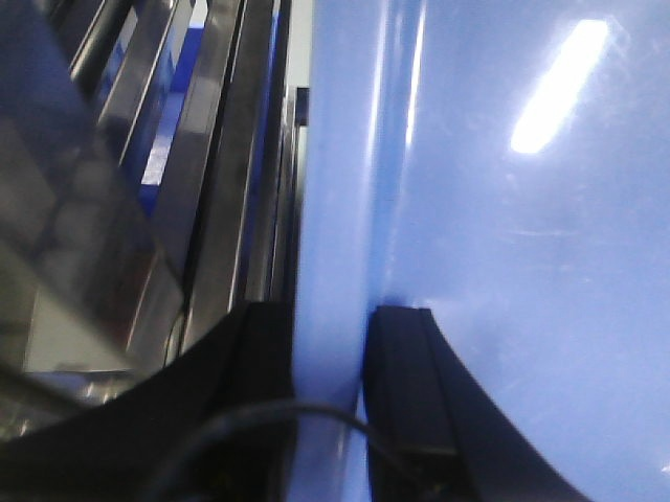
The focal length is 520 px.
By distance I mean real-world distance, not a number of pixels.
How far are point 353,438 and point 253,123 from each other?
313mm

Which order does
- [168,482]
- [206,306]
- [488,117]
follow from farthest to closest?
[206,306]
[488,117]
[168,482]

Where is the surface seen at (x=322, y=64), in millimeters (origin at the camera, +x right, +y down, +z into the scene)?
(0, -26, 83)

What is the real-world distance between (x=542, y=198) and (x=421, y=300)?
0.044 m

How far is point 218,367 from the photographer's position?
82 millimetres

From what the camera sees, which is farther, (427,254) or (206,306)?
(206,306)

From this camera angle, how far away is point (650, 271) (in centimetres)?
14.9

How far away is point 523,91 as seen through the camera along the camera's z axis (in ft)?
0.444

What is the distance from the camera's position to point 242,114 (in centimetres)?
38.5

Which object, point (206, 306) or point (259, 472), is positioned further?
point (206, 306)

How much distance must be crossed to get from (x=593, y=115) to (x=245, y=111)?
11.29 inches

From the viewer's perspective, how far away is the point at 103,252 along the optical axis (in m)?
0.164

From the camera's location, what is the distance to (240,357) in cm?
8.9

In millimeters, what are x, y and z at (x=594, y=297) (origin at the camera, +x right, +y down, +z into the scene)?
(78, 20, 150)

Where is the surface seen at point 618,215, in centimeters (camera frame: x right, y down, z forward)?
(8.2, -0.3, 14.5)

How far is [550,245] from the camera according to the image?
0.481ft

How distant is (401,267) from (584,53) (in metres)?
0.073

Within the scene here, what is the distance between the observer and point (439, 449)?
0.069m

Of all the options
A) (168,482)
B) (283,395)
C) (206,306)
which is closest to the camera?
(168,482)

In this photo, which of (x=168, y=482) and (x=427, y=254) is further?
(x=427, y=254)

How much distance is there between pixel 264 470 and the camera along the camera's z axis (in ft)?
0.221

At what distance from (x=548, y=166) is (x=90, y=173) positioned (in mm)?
125

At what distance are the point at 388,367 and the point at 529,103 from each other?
87mm
